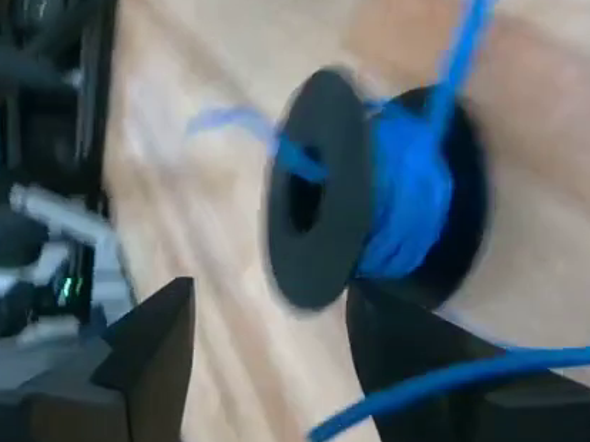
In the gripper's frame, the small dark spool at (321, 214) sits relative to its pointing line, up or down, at 1.1cm up.
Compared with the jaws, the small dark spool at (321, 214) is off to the right.
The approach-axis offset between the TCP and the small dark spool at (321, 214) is 2.4cm.
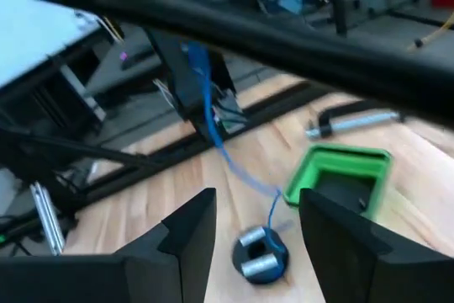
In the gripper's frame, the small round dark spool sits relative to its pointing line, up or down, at 19.3cm down.
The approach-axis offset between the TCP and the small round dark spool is 19.7cm.
